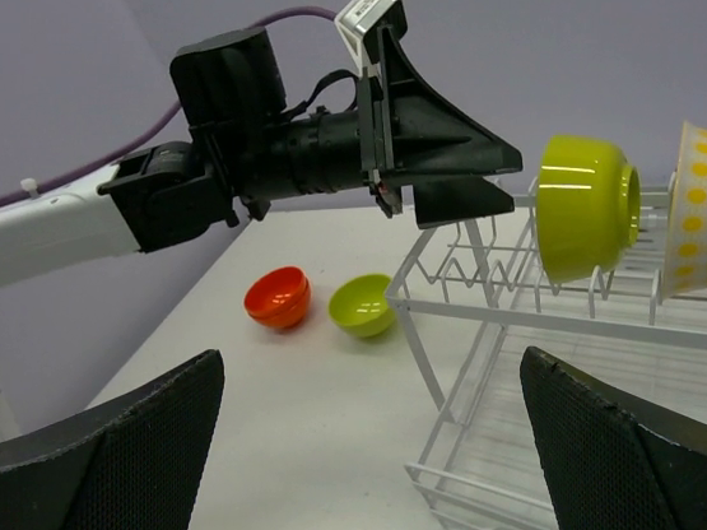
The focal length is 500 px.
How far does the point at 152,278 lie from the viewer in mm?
1062

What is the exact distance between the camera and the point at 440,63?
835 millimetres

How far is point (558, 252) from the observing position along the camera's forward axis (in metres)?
0.334

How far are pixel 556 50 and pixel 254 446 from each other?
0.722m

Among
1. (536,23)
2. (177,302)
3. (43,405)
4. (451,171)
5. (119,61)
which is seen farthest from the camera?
(177,302)

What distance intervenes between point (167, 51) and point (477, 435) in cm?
96.1

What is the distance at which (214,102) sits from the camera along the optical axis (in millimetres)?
337

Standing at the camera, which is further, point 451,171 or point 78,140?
point 78,140

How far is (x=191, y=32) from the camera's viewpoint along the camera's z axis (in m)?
1.003

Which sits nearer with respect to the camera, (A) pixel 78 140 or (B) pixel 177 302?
(A) pixel 78 140

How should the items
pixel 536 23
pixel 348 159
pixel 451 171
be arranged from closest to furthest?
pixel 451 171 < pixel 348 159 < pixel 536 23

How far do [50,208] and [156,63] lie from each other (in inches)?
32.96

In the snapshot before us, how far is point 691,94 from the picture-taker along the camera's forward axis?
27.80 inches

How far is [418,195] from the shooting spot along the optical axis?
391mm

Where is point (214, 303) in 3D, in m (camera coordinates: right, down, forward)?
(-0.273, 0.077, 0.999)

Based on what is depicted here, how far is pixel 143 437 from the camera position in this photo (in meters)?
0.097

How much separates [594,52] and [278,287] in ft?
2.016

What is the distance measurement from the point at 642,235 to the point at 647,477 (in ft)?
2.041

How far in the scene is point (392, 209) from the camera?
382 mm

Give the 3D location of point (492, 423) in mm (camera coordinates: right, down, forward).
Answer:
(162, 185, 569)

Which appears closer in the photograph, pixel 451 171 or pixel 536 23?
pixel 451 171

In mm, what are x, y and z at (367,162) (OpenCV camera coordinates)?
(9, -65, 320)

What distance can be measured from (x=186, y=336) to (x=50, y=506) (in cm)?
92.1
